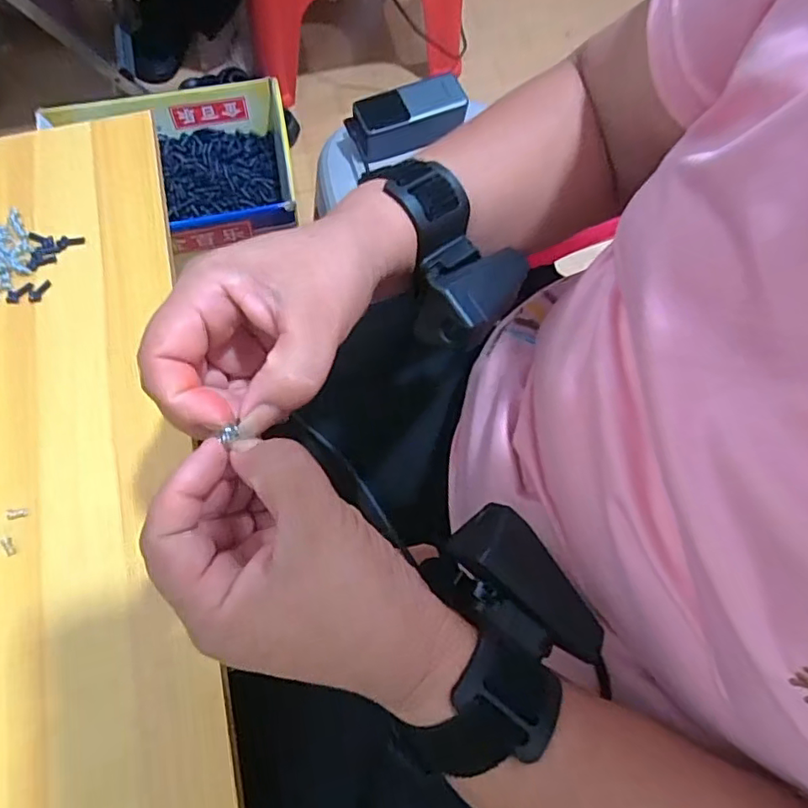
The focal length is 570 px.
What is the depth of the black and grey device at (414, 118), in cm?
67.8
